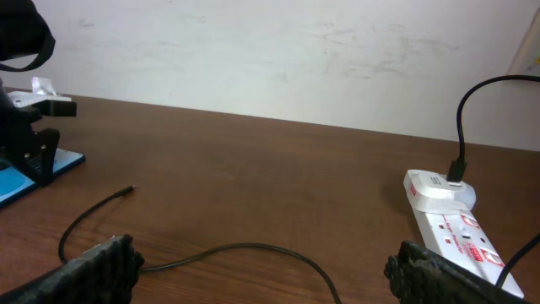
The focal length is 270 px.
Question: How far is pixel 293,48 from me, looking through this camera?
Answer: 21.8 in

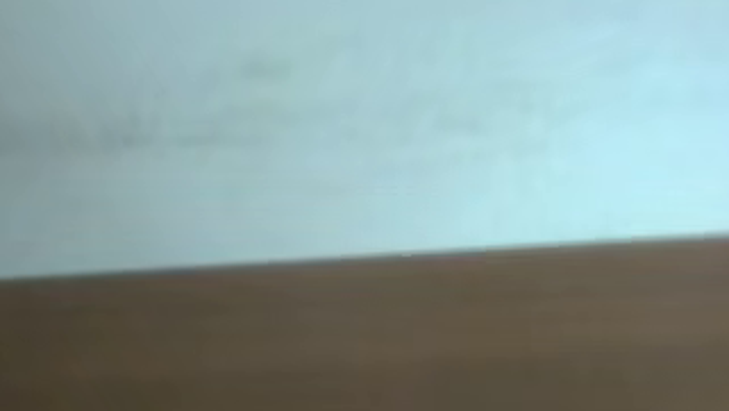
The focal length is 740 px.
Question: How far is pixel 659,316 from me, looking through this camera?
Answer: 21.7 in

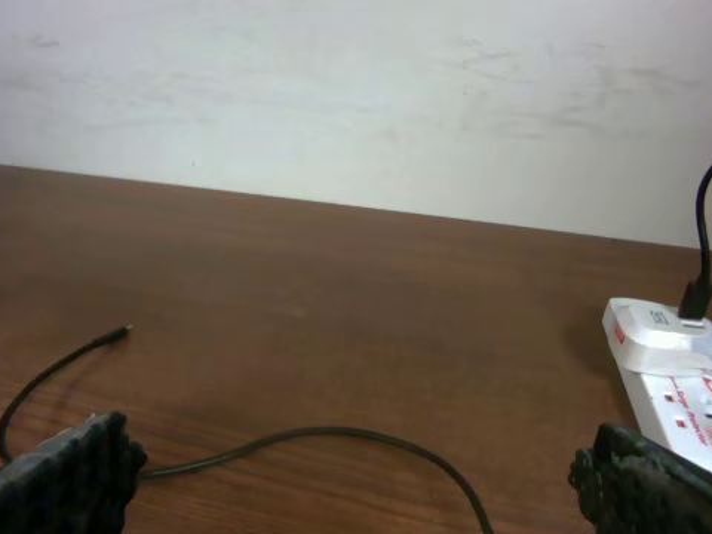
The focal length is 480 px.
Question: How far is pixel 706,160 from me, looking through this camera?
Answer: 20.6 in

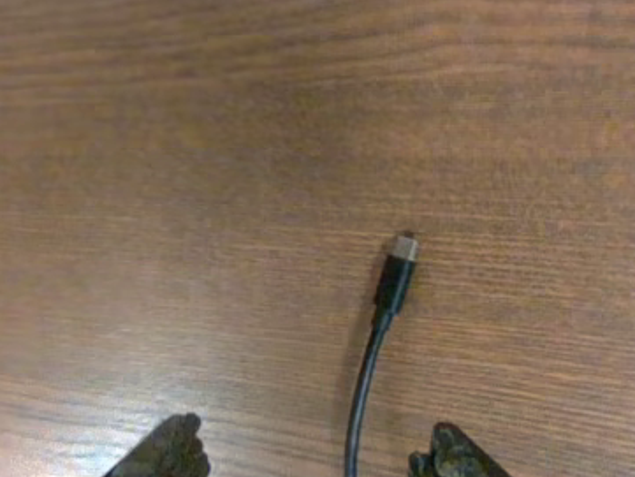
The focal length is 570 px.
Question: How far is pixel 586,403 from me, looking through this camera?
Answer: 6.9 in

